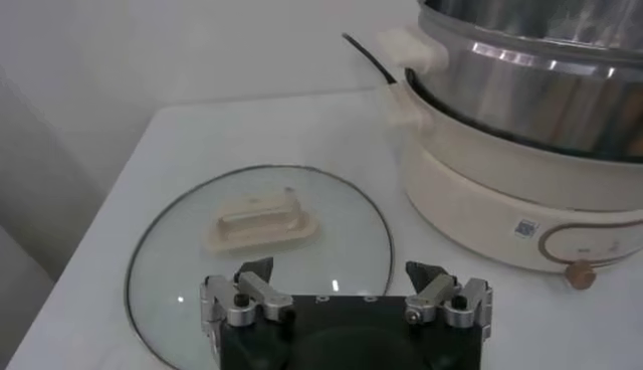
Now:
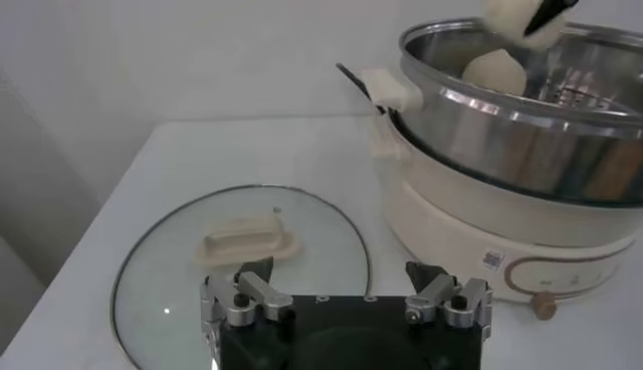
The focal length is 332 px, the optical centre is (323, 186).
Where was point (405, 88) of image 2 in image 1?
[428, 48]
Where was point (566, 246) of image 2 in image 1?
[607, 210]
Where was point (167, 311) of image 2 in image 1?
[181, 299]
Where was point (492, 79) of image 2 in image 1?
hidden
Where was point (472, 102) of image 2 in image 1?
[503, 53]
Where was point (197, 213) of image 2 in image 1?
[207, 197]
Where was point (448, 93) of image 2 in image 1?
[476, 46]
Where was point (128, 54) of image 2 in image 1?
[122, 36]
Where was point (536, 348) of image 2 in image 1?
[574, 319]
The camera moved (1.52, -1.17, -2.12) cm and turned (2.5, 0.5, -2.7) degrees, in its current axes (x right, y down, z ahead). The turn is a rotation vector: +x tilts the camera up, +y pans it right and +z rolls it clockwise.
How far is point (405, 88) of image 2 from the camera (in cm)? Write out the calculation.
Same point in image 1: (428, 48)
Lens distortion: small
Corrected for the turn = (428, 48) rotated by (-2.5, -0.5, 2.7) degrees = (429, 70)
Disparity in x = 429 - 405 = 24 px
Pixels from centre = 429 - 323 = 106 px
Depth = (focal length × move right - pixels from centre × move ahead) / disparity = (332 × 1.52 - 106 × (-2.12)) / 24 = (504.64 - (-224.72)) / 24 = 729.36 / 24 = 30.4 cm
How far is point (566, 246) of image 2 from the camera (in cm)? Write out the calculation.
Same point in image 1: (607, 210)
Lens distortion: small
Corrected for the turn = (607, 210) rotated by (-2.5, -0.5, 2.7) degrees = (602, 238)
Disparity in x = 602 - 566 = 36 px
Pixels from centre = 602 - 323 = 279 px
Depth = (focal length × move right - pixels from centre × move ahead) / disparity = (332 × 1.52 - 279 × (-2.12)) / 36 = (504.64 - (-591.48)) / 36 = 1096.12 / 36 = 30.4 cm
